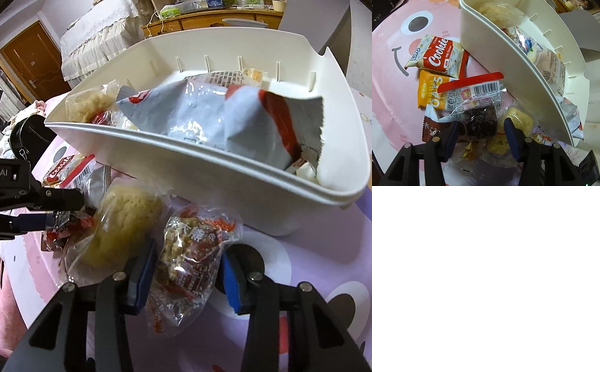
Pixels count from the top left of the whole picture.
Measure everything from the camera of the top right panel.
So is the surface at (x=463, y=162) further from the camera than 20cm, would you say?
nope

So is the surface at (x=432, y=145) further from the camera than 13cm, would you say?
nope

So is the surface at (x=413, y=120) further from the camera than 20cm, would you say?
nope

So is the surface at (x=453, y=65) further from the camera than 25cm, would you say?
nope

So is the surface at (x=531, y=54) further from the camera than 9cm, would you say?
yep

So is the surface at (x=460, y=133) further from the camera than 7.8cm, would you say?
yep

